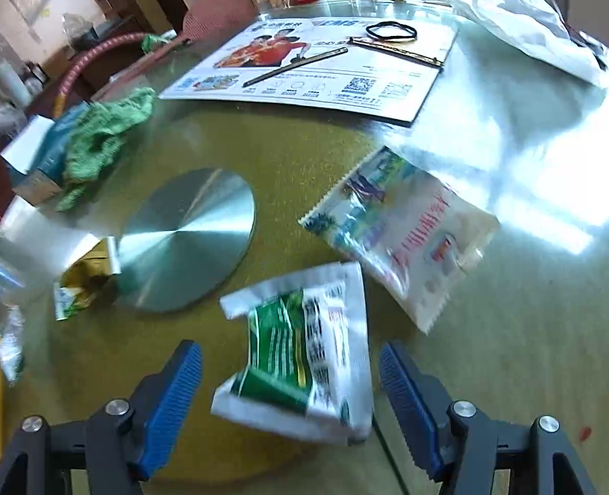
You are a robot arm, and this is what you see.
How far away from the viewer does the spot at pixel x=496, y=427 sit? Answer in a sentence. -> The camera depth at the spot at pixel x=496, y=427 is 6 centimetres.
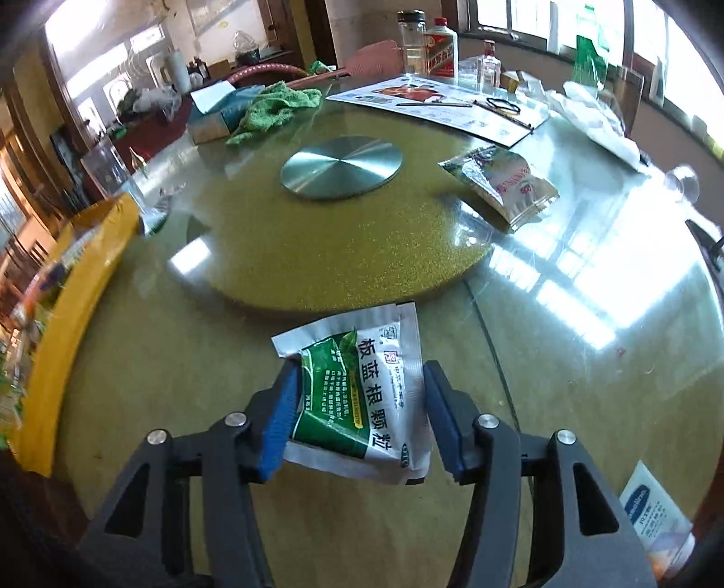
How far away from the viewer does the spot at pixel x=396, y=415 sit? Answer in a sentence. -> The camera depth at the spot at pixel x=396, y=415 is 10 centimetres.
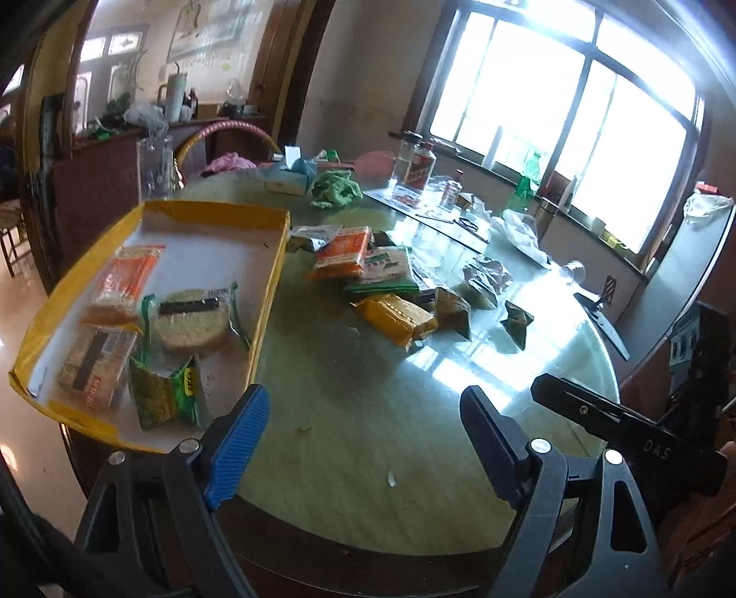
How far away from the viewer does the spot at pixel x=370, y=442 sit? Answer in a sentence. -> The camera depth at the spot at pixel x=370, y=442 is 23 centimetres.
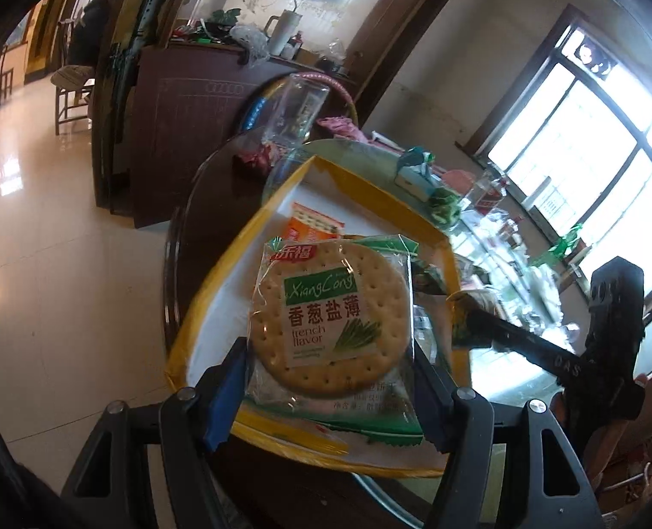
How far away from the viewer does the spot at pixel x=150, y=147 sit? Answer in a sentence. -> The camera depth at the spot at pixel x=150, y=147 is 87 centimetres.
